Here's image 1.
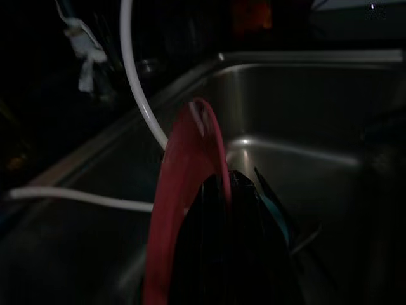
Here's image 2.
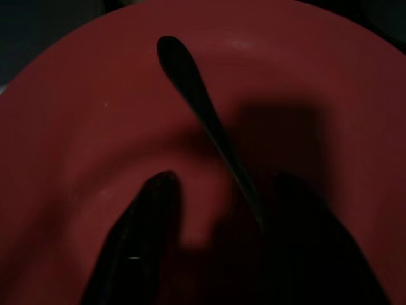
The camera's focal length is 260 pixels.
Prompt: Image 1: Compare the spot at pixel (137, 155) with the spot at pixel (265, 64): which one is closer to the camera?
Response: The spot at pixel (137, 155).

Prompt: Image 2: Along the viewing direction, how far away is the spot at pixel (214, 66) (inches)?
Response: About 4.9in from the camera.

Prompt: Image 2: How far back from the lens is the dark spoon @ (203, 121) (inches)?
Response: Approximately 4.5in.

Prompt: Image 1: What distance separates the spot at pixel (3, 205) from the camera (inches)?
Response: The camera is 10.8in from the spot at pixel (3, 205).

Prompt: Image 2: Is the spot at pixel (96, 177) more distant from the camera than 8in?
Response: Nope.

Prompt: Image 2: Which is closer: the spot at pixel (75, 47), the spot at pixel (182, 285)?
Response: The spot at pixel (182, 285) is closer to the camera.

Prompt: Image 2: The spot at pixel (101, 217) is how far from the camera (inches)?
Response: Around 4.1in.

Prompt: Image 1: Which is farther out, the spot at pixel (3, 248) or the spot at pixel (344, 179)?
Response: The spot at pixel (344, 179) is the farther one.

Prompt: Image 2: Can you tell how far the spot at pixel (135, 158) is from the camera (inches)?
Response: 4.5in.

